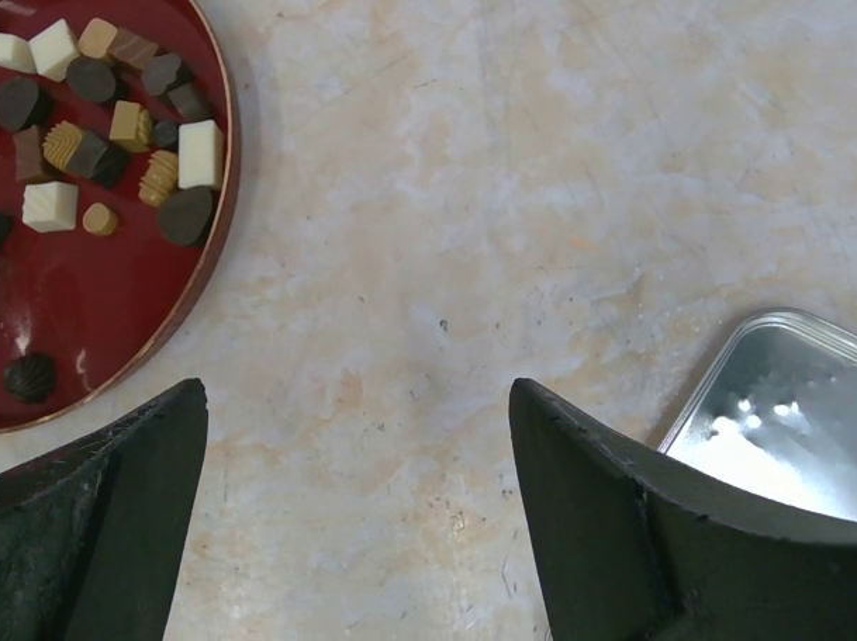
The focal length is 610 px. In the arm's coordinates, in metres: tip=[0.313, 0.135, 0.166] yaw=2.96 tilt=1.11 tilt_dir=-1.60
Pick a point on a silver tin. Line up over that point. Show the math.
Silver tin: at (828, 426)
Where the gripper would land: (455, 417)
Offset right in the picture ≈ 0.154 m
Offset up in the picture ≈ -0.005 m
Picture right, in the arm's axes = (cos(yaw), sin(yaw)) = (cos(2.96), sin(2.96)) = (-0.984, 0.181)
Picture up, in the arm's axes = (-sin(yaw), cos(yaw)) = (-0.181, -0.984)
Move = offset right × picture right + offset up × picture up = 0.154 × (-0.984, 0.181) + (-0.005) × (-0.181, -0.984) = (-0.151, 0.033) m
Target = tip + move = (0.313, 0.135) + (-0.151, 0.033) = (0.162, 0.168) m
Length of the move = √((-0.151)² + 0.033²) = 0.155 m
Lined up to begin with (within 0.02 m)? 0.155 ≥ 0.02, so no
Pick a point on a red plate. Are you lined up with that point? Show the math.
Red plate: at (94, 295)
Where the gripper would land: (455, 417)
Offset right in the picture ≈ -0.205 m
Offset up in the picture ≈ 0.070 m
Picture right, in the arm's axes = (cos(yaw), sin(yaw)) = (cos(2.96), sin(2.96)) = (-0.984, 0.181)
Picture up, in the arm's axes = (-sin(yaw), cos(yaw)) = (-0.181, -0.984)
Move = offset right × picture right + offset up × picture up = -0.205 × (-0.984, 0.181) + 0.070 × (-0.181, -0.984) = (0.189, -0.106) m
Target = tip + move = (0.313, 0.135) + (0.189, -0.106) = (0.502, 0.029) m
Length of the move = √(0.189² + (-0.106)²) = 0.217 m
Lined up (within 0.02 m)? 0.217 ≥ 0.02, so no
